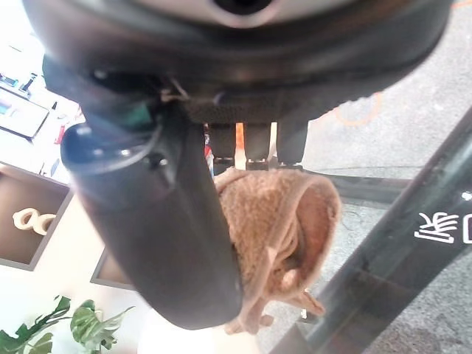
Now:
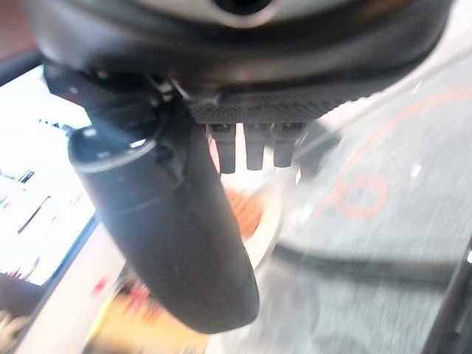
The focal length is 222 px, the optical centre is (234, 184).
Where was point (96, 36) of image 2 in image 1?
on the gripper
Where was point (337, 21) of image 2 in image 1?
on the gripper
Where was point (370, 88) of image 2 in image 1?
on the gripper
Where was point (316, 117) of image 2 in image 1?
on the gripper
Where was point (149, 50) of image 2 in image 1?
on the gripper
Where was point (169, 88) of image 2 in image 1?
on the gripper
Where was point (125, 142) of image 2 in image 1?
moved
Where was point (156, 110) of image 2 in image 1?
on the gripper
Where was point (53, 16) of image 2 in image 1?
on the gripper
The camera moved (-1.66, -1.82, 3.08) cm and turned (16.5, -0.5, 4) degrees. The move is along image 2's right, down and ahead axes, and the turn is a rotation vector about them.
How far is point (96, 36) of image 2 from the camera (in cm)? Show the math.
Match in image 1: it moves with the camera, so can't triangulate
Depth by eye ≈ 4.3 cm
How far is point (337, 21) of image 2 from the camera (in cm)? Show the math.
Match in image 1: it moves with the camera, so can't triangulate
Depth by eye ≈ 4.1 cm
